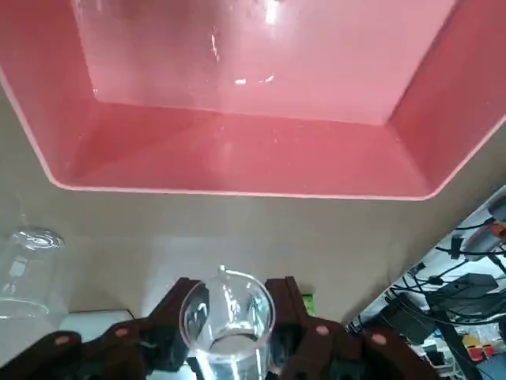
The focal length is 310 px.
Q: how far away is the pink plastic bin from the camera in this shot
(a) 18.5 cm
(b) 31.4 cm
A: b
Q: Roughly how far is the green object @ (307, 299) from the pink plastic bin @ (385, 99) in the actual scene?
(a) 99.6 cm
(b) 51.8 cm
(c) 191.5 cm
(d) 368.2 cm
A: b
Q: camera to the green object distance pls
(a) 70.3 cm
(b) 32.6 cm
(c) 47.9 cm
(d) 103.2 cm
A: a
